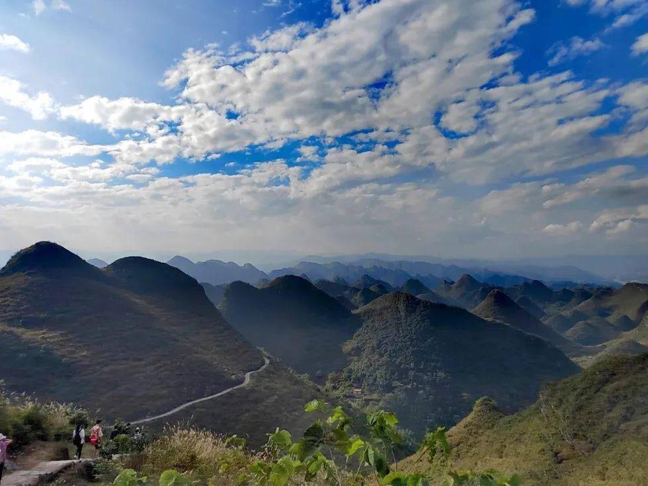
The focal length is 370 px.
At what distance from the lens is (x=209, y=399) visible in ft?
161

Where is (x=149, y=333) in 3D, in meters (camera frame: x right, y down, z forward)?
(-31.17, 16.25, 64.56)

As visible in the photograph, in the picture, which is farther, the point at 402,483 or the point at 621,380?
the point at 621,380

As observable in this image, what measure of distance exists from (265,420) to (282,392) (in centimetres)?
973

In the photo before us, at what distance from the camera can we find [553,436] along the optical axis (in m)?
33.2

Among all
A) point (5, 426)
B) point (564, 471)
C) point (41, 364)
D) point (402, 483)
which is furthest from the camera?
point (41, 364)

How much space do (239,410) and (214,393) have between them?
6.03m

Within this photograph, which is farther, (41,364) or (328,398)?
(328,398)

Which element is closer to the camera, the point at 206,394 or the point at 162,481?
the point at 162,481

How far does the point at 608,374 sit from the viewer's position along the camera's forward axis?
132 ft

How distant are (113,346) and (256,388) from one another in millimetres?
23499

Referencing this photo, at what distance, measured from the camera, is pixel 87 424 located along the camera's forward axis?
57.5 feet

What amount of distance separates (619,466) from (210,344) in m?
63.3

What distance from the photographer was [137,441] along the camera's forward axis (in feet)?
37.6

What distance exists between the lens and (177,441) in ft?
32.6

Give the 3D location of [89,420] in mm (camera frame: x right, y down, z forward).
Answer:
(-12128, 9209, 18665)

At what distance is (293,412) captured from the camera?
49240mm

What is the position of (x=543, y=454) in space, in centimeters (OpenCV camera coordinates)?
(1814, 1758, 3092)

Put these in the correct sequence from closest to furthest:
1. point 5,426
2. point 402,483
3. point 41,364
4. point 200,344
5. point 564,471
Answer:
point 402,483 < point 5,426 < point 564,471 < point 41,364 < point 200,344

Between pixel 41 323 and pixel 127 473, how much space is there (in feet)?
234

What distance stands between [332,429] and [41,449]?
1410 cm

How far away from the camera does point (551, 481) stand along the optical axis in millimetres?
26945

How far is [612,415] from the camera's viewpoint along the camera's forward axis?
3355 cm
